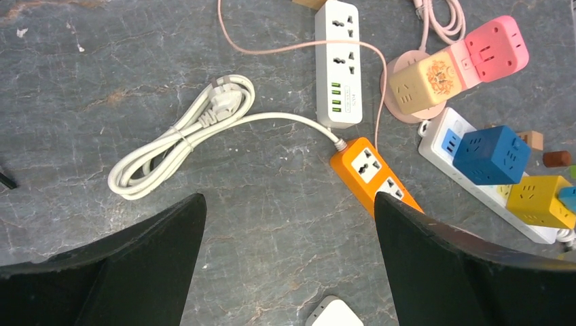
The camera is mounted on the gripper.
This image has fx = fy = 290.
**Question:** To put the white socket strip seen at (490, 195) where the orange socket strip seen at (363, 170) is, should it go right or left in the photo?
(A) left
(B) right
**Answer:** (A) left

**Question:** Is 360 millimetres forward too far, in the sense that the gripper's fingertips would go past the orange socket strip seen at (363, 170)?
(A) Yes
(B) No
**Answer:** (A) Yes

